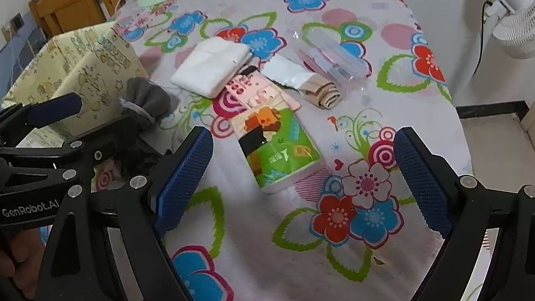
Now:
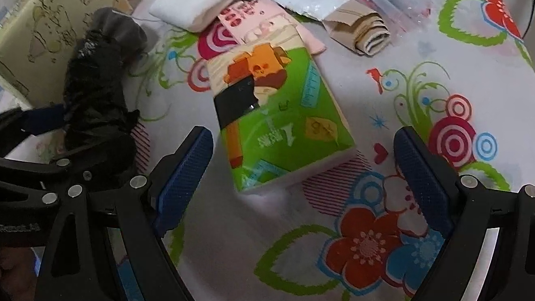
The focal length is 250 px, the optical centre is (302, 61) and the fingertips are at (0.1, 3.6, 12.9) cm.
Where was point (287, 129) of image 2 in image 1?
[284, 152]
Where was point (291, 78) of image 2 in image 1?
[283, 125]
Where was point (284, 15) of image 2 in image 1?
[272, 85]
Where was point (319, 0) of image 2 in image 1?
[294, 75]
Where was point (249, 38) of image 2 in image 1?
[251, 102]
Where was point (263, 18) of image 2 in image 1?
[258, 88]
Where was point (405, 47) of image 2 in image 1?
[352, 100]
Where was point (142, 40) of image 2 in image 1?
[169, 103]
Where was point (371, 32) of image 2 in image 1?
[328, 94]
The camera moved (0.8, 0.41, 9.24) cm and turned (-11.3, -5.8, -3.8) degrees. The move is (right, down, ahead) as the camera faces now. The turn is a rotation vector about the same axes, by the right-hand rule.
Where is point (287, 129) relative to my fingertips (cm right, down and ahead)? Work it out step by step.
Match in image 1: (284, 152)
Lens distortion: too large to triangulate
Estimated depth ≈ 9.8 cm
Right of the camera = (x - centre x) * depth / focal length = (287 - 302) * 9.8 / 250 = -0.6 cm
Down from the camera = (y - centre y) * depth / focal length = (129 - 61) * 9.8 / 250 = 2.7 cm
From the fingertips = (right, down, depth) - fingertips = (-0.6, 2.7, 9.8) - (0.1, 3.6, 12.9) = (-0.7, -0.9, -3.1) cm
Between the fingers? maybe
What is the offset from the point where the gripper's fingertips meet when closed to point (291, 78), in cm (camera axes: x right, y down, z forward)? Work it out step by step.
Match in image 1: (283, 125)
Lens distortion: small
Without the rotation = (283, 125) rotated by (11.3, 5.8, 3.8) degrees = (306, 74)
Parallax in x = 306 - 291 = 15 px
Pixels from centre = 306 - 302 = 4 px
Depth = (focal length * move right - pixels from centre * move ahead) / parallax = (250 * 0.8 - 4 * 9.24) / 15 = (200 - 36.96) / 15 = 163.04 / 15 = 10.9 cm
Right of the camera = (x - centre x) * depth / focal length = (291 - 302) * 10.9 / 250 = -0.5 cm
Down from the camera = (y - centre y) * depth / focal length = (78 - 61) * 10.9 / 250 = 0.7 cm
From the fingertips = (right, down, depth) - fingertips = (-0.5, 0.7, 10.9) - (0.1, 3.6, 12.9) = (-0.6, -2.9, -2.0) cm
Between the fingers? no
